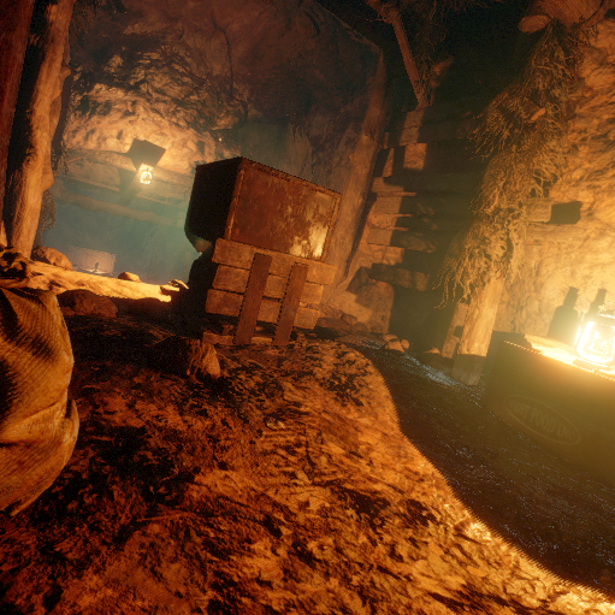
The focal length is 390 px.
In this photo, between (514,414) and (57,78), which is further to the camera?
(57,78)

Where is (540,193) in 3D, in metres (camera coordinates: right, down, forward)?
(2.36, -1.16, 3.77)

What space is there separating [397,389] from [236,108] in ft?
24.5

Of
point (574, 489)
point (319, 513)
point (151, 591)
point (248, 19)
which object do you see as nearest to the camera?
point (151, 591)

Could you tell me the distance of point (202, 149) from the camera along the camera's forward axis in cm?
976

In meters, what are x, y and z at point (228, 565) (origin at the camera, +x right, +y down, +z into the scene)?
(-0.23, 0.75, 1.17)

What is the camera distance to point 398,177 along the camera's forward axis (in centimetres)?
560

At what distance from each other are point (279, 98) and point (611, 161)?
19.9ft

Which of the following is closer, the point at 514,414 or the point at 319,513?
the point at 319,513

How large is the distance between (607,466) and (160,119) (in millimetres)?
9788

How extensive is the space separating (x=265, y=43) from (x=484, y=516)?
24.3ft

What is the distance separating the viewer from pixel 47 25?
11.9ft

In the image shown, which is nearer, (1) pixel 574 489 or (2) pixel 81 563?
(2) pixel 81 563

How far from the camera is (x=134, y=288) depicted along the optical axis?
4308mm

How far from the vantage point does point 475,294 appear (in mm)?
3961

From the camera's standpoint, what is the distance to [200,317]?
3511 mm

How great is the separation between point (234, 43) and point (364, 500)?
7375mm

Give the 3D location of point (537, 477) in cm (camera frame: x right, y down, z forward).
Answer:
(138, 102, 230)

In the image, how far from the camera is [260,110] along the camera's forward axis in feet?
27.0

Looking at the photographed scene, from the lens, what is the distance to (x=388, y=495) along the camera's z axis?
5.79ft

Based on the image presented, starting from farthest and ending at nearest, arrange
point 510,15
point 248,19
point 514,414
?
point 248,19, point 510,15, point 514,414

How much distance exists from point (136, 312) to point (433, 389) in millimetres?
2667

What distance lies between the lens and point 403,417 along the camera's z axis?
2606 mm
